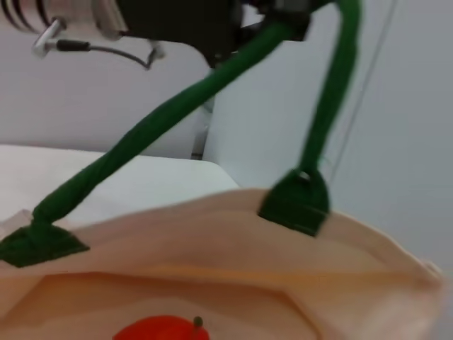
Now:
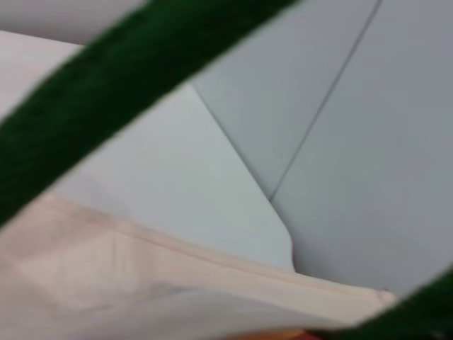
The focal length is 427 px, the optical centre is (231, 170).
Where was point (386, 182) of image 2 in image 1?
[396, 215]
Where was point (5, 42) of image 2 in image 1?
[80, 158]
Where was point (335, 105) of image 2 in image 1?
[345, 164]
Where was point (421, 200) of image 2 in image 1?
[425, 222]
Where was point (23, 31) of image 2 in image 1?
[92, 151]
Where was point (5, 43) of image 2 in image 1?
[81, 159]
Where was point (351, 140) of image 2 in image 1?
[362, 188]
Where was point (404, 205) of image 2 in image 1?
[413, 230]
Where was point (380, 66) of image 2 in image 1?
[372, 127]
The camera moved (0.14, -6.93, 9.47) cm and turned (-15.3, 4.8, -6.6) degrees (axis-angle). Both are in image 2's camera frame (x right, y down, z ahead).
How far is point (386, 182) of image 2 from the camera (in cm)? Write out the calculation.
Same point in image 1: (396, 215)
Lens distortion: small
With the camera's turn undone = (396, 215) rotated by (15.3, -4.8, 6.6) degrees = (357, 117)
Parallax in y = 117 - 182 = -65 px
Pixels from centre = 117 - 170 = -53 px
Depth = (focal length × move down - pixels from centre × move ahead) / parallax = (427 × (-6.93) - (-53) × 9.47) / (-65) = (-2959.11 - (-501.91)) / (-65) = -2457.2 / (-65) = 37.8 cm
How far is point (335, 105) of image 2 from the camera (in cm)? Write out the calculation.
Same point in image 1: (345, 164)
Lens distortion: small
With the camera's turn undone = (345, 164) rotated by (15.3, -4.8, 6.6) degrees = (317, 60)
Parallax in y = 60 - 105 = -45 px
Pixels from centre = 60 - 170 = -110 px
Depth = (focal length × move down - pixels from centre × move ahead) / parallax = (427 × (-6.93) - (-110) × 9.47) / (-45) = (-2959.11 - (-1041.7)) / (-45) = -1917.41 / (-45) = 42.6 cm
